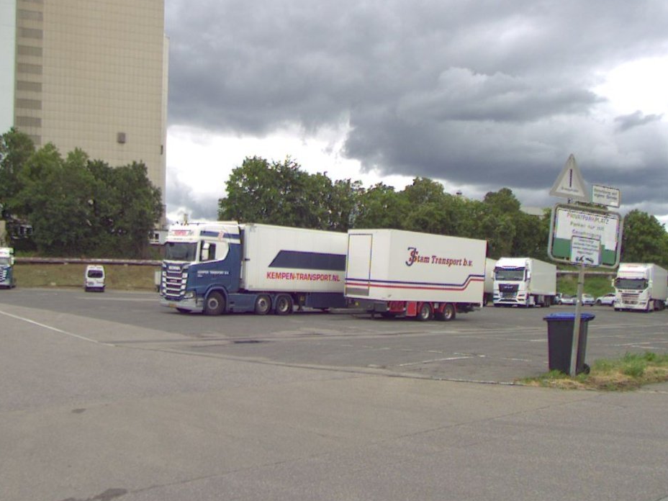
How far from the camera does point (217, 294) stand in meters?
30.0

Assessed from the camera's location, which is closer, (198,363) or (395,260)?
(198,363)

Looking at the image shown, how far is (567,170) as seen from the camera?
12.4 metres

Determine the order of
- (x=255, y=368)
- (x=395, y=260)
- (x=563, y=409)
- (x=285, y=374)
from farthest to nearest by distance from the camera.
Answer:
1. (x=395, y=260)
2. (x=255, y=368)
3. (x=285, y=374)
4. (x=563, y=409)

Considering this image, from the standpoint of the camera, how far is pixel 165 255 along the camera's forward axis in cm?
3035

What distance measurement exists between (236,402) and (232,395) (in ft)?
1.55

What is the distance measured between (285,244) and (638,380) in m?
22.1

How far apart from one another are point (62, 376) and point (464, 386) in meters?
5.69

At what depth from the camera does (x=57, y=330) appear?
1880 cm

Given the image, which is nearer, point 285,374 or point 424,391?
point 424,391

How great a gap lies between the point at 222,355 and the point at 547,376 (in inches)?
223

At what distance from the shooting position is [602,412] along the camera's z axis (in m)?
9.11

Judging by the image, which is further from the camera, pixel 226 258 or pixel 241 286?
pixel 241 286

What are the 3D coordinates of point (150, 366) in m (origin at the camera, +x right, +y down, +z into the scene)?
(-2.96, 1.79, 11.19)

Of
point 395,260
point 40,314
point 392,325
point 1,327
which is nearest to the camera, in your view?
point 1,327

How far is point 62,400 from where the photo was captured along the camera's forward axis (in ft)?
25.6

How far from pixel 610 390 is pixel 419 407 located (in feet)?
12.6

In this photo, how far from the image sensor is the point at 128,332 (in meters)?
19.4

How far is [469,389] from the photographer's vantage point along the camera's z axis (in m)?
10.3

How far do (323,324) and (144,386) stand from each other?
17.9 meters

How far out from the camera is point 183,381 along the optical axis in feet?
31.1

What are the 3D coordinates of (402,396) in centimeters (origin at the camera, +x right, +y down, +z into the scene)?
(85, 180, 928)

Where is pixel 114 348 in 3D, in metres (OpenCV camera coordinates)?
(-4.58, 1.98, 14.43)
